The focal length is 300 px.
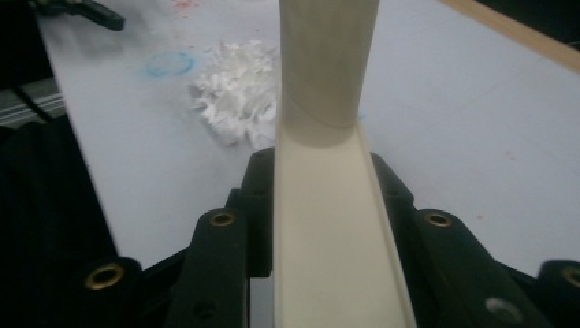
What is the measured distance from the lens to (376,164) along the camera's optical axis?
0.094 meters

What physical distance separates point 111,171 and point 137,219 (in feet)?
0.172

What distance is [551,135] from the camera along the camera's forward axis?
0.933ft

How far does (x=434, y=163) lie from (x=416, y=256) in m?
0.214

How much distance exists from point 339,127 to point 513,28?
1.655 feet

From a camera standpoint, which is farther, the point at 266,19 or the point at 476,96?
the point at 266,19

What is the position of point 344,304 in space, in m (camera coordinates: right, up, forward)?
(0.012, -0.030, 0.064)

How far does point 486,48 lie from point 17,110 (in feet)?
5.019

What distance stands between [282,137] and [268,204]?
24 mm

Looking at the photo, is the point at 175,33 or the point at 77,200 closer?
the point at 77,200

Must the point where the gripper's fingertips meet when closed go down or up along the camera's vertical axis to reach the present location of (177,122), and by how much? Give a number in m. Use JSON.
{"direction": "up", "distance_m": 0.044}

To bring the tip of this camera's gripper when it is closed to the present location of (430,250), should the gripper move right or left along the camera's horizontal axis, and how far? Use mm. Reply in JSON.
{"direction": "right", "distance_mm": 20}

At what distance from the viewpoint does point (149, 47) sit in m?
0.338

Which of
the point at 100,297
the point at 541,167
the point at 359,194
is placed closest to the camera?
the point at 100,297

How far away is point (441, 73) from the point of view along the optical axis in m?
0.334

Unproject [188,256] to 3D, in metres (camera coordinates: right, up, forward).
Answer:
(-0.021, -0.019, 0.060)

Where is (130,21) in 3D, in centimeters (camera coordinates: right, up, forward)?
(-19.8, 17.8, 36.8)

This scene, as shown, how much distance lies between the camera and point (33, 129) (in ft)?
1.096

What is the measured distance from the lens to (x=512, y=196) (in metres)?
0.242

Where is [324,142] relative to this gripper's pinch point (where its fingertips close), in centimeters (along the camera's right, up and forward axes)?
(0.2, 1.3, -2.0)

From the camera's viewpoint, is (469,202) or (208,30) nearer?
(469,202)

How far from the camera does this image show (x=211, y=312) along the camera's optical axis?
50 millimetres

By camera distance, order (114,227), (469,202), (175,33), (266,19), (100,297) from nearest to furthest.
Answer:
(100,297), (114,227), (469,202), (175,33), (266,19)

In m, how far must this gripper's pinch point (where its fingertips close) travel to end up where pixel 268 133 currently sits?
0.160

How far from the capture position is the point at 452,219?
0.072 metres

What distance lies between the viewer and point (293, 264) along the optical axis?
0.070 metres

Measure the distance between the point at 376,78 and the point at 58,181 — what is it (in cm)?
34.4
